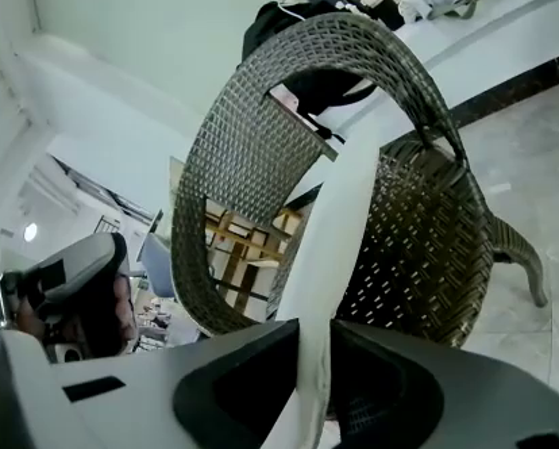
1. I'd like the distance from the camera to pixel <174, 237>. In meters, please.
0.461 meters
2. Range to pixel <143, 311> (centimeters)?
487.0 centimeters
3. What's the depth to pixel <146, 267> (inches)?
44.9 inches
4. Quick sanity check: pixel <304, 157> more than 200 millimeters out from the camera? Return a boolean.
true
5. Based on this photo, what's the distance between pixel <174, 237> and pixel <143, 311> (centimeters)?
604.0 centimeters
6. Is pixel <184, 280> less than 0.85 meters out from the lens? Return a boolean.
true
